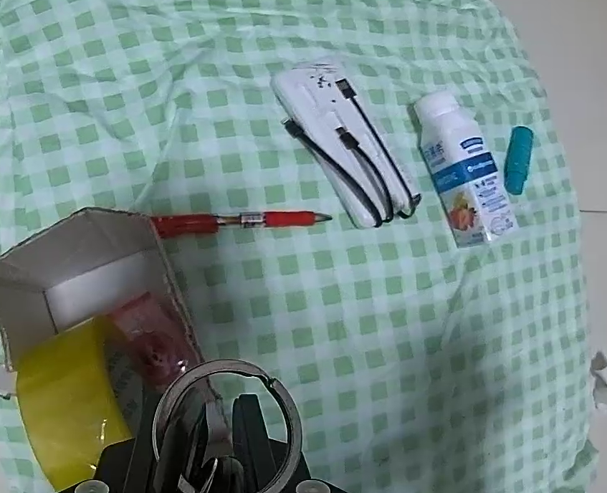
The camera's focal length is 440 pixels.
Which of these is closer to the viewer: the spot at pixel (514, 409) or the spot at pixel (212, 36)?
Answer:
spot at pixel (212, 36)
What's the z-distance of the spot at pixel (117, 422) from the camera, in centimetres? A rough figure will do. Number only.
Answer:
17
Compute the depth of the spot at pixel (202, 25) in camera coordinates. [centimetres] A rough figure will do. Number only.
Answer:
34
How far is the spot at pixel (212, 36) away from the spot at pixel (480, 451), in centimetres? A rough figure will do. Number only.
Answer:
45
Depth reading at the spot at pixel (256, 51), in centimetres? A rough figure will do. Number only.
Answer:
35
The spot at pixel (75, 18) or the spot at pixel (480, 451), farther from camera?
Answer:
spot at pixel (480, 451)
